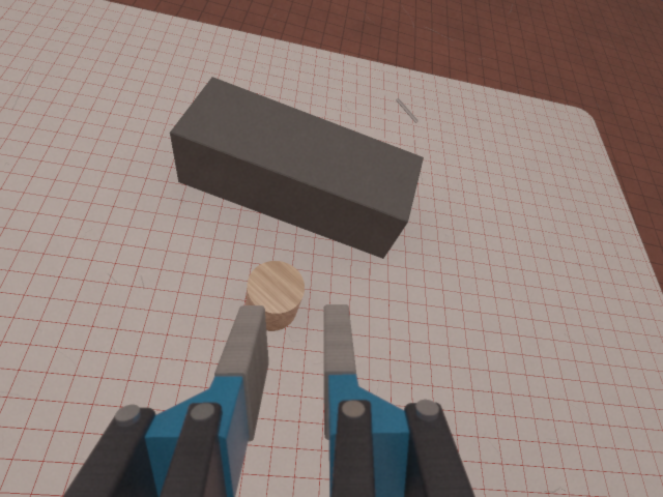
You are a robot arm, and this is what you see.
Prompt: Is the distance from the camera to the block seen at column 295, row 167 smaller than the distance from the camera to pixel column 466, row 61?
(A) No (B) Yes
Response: B

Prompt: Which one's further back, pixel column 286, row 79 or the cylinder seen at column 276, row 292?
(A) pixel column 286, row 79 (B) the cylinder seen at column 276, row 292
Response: A

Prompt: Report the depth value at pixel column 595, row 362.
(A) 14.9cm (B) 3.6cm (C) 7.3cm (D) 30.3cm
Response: D

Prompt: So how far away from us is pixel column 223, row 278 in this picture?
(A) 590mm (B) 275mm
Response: B

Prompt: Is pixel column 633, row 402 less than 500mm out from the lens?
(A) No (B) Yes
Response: B

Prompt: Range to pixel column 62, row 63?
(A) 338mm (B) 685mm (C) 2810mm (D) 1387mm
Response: A

